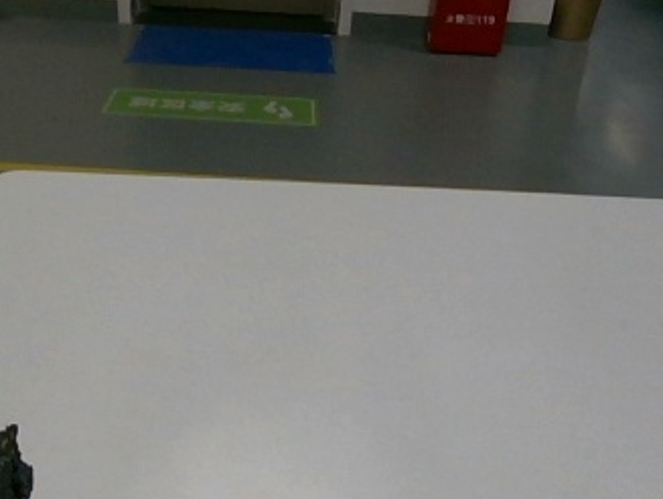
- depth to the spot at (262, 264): 24.0 inches
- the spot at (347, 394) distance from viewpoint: 18.9 inches
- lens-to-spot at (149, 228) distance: 25.6 inches
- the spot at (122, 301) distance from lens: 21.7 inches
